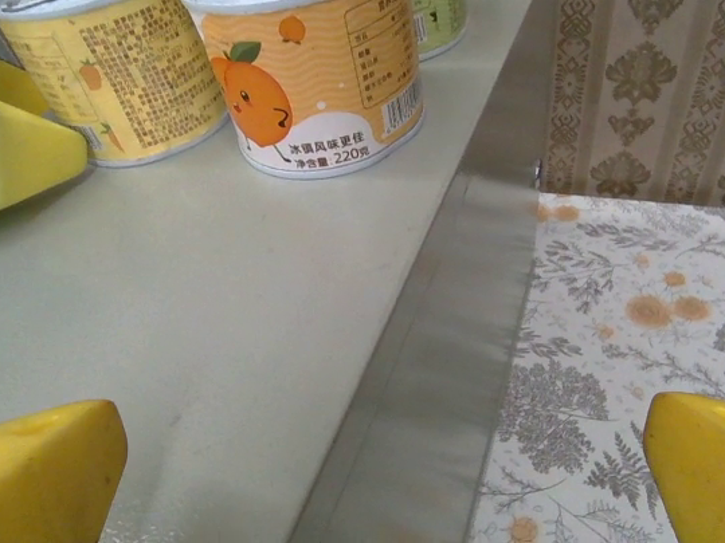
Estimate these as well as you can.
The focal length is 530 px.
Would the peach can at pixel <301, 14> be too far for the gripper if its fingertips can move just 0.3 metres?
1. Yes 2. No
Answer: 2
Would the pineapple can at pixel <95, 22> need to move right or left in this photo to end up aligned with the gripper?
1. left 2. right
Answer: 2
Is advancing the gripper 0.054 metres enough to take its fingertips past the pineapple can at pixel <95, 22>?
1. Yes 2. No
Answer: 2
